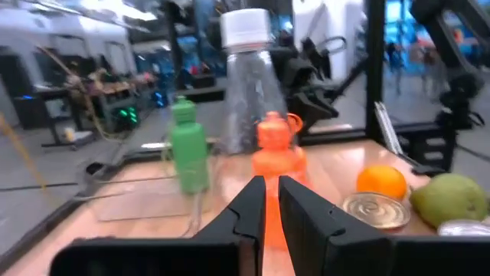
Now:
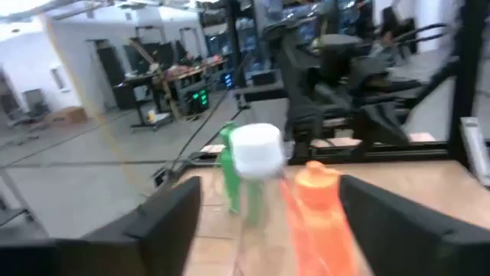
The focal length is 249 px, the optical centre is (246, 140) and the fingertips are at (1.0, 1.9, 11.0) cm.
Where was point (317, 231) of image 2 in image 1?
[278, 164]
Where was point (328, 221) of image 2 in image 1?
[285, 156]
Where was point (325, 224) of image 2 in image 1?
[283, 158]
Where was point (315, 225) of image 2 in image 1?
[276, 160]
